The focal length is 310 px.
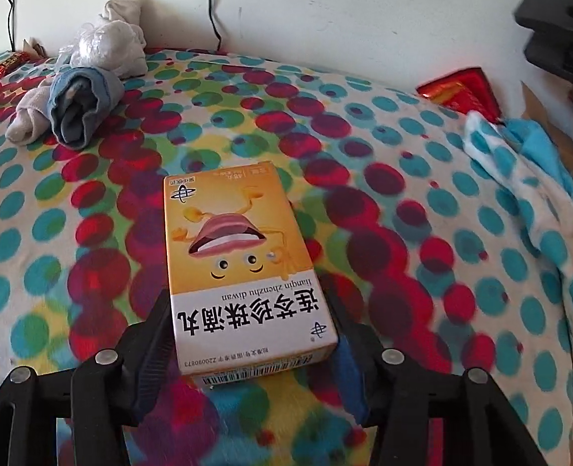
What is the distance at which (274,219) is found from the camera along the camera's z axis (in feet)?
0.38

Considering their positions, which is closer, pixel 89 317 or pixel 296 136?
pixel 89 317

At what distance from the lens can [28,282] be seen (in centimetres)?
10.8

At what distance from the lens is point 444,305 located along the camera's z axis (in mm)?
131

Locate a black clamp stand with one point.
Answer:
[565,35]

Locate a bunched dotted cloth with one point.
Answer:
(525, 180)

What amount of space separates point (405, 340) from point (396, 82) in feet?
0.73

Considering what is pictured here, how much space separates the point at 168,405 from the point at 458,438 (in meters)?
0.09

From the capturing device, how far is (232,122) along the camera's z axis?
7.71 inches

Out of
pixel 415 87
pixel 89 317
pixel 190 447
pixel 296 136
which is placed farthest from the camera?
pixel 415 87

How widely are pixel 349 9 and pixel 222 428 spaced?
0.923 feet

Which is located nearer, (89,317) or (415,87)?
(89,317)

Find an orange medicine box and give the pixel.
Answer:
[235, 260]

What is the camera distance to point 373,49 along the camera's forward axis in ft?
0.73

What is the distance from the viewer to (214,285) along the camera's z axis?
0.10 metres

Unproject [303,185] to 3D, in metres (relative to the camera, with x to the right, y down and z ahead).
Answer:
(0.009, -0.026, 0.166)

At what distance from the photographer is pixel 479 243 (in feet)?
0.52

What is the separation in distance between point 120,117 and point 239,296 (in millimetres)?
176

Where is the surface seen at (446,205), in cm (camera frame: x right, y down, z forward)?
(10.0, -1.6, 17.2)

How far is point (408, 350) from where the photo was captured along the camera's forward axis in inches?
4.59
